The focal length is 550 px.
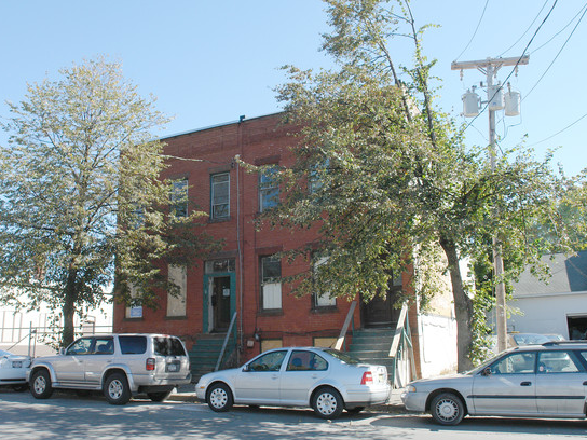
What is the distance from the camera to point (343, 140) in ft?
37.7

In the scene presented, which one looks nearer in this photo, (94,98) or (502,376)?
(502,376)

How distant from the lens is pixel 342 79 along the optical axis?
42.8 feet

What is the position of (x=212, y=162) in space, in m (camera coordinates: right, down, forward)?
(-2.99, -2.12, 20.08)

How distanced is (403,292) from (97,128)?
34.5 feet

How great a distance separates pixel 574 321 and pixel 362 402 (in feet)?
80.8

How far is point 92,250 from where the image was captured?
1661 cm

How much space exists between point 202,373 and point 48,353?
18071mm

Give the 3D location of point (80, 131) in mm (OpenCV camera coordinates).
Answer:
(-6510, -2720, 16653)

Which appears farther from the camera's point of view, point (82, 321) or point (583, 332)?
point (583, 332)

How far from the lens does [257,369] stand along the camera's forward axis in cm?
1154

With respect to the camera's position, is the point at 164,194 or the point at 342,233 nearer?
the point at 342,233

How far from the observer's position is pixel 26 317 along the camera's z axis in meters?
33.2

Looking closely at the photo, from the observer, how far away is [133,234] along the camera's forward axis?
1656 cm

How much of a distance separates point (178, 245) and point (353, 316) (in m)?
5.98

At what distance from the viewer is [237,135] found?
779 inches

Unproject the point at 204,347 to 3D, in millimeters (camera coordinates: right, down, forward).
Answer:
(-2969, 4262, 18247)

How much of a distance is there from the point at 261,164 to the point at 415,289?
7.95m

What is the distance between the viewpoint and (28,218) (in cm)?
1582

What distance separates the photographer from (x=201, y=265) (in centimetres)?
1943

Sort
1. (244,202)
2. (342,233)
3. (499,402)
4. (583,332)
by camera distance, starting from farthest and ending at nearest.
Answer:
(583,332) > (244,202) > (342,233) > (499,402)

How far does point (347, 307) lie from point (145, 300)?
6.54m

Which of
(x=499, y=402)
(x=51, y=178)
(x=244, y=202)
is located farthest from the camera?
(x=244, y=202)
